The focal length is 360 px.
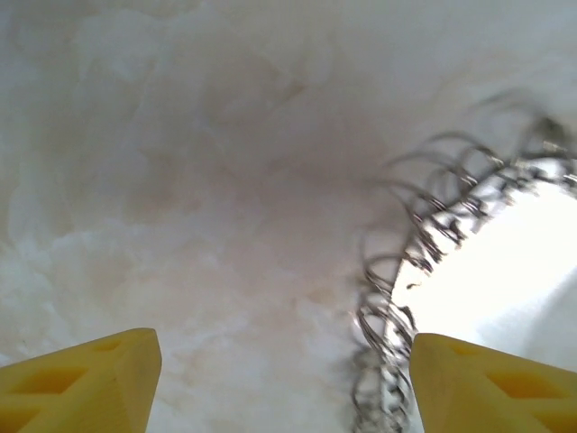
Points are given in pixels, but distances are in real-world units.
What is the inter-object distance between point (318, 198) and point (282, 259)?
0.091 feet

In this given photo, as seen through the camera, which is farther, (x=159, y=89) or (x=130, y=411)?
(x=159, y=89)

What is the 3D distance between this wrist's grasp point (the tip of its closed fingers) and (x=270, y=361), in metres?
0.065

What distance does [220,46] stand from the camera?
0.117m

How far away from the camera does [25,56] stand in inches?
5.07

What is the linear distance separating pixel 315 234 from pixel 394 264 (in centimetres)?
3.1

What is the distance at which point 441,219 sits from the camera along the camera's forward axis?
4.85 inches

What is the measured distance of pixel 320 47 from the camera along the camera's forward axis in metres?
0.113

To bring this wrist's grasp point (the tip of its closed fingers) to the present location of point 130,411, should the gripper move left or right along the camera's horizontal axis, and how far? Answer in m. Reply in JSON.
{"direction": "left", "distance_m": 0.035}

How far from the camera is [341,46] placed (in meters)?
0.112

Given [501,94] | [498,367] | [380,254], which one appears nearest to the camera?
[498,367]

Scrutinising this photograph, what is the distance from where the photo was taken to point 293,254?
0.446ft

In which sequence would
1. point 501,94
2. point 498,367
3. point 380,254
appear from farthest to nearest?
point 380,254
point 501,94
point 498,367

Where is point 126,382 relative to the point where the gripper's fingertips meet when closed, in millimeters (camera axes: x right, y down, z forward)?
(-35, 2, -16)

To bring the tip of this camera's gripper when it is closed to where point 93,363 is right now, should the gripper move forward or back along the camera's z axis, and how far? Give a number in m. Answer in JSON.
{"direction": "back", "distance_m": 0.022}

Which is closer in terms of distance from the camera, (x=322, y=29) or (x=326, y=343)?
(x=322, y=29)

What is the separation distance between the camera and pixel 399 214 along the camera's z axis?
125mm

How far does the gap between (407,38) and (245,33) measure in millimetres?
51

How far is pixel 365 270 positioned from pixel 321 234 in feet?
0.070

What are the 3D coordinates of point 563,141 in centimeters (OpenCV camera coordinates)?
(8.8, -2.5, 11.0)

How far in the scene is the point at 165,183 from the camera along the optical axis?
0.445 ft

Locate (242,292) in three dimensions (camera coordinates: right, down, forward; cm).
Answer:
(-1.6, 3.0, 14.5)

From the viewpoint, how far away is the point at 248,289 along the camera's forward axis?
14.4cm

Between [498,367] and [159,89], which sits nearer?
[498,367]

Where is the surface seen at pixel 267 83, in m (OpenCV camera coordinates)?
(-0.005, -0.046, 0.119)

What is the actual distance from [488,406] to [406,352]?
8.4cm

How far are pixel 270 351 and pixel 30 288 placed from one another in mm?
115
